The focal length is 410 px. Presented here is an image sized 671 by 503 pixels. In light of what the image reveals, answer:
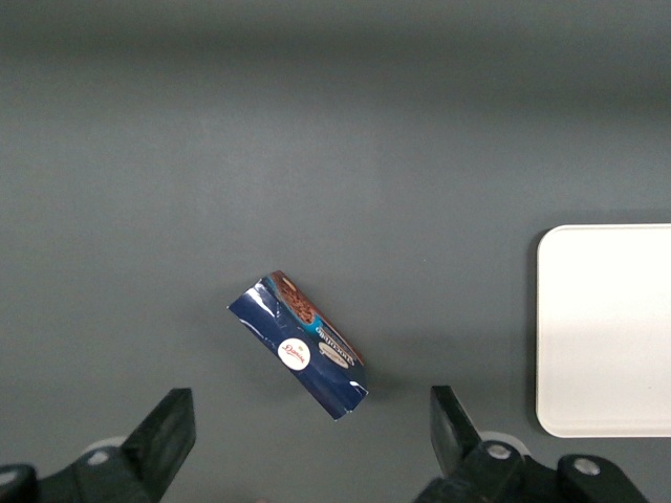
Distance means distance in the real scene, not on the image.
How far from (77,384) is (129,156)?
0.937 ft

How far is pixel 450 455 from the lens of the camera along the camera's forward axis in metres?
0.119

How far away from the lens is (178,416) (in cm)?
13.5

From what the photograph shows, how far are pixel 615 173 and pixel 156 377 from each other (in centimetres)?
60.6

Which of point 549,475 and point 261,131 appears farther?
point 261,131

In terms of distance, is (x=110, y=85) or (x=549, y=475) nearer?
(x=549, y=475)

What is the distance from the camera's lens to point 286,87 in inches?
18.67

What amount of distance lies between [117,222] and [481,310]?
451 mm

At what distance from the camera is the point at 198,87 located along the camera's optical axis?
47.5 centimetres

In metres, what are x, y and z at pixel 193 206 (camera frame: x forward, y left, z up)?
(0.482, 0.172, 0.059)

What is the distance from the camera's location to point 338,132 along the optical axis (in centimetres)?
47.7

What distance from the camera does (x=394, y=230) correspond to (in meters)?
0.486

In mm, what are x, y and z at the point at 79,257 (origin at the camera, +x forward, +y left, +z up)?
(485, 311, 0)

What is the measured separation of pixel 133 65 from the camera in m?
0.475

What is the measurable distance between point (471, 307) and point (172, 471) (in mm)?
425

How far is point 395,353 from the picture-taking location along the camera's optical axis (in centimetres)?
50.2
